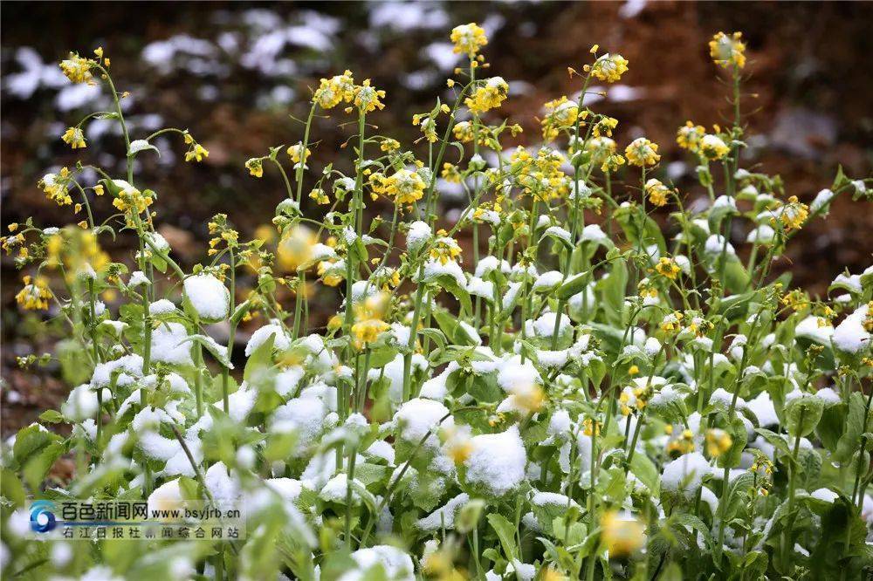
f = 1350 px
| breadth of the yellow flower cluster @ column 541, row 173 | 0.07 meters |
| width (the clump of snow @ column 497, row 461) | 0.06 meters |
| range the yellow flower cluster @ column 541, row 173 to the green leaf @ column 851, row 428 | 0.40 meters |
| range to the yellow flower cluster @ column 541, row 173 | 1.33 meters |
